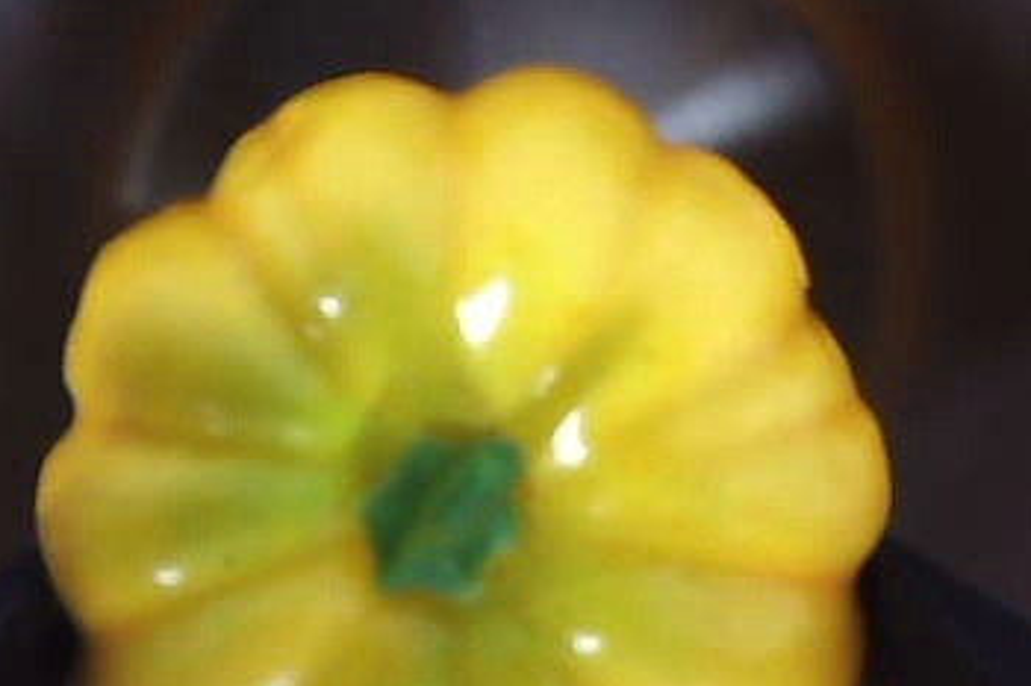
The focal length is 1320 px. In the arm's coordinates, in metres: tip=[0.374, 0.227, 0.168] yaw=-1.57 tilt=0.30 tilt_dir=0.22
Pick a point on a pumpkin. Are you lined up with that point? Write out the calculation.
Pumpkin: at (469, 496)
Spot straight below the gripper: (470, 586)
Offset right in the image: about 0.001 m
Offset up in the image: about 0.015 m
Image right, in the arm's axes = (cos(yaw), sin(yaw)) = (cos(-1.57), sin(-1.57)) = (0.001, -1.000)
Image up, in the arm's axes = (-sin(yaw), cos(yaw)) = (1.000, 0.001)
Move = offset right * image right + offset up * image up = 0.001 * (0.001, -1.000) + 0.015 * (1.000, 0.001) = (0.015, -0.001) m
Goal = tip + move = (0.374, 0.227) + (0.015, -0.001) = (0.389, 0.226) m
Distance to move = sqrt(0.015^2 + (-0.001)^2) = 0.015 m
Lined up (within 0.02 m)? 0.015 < 0.02, so yes
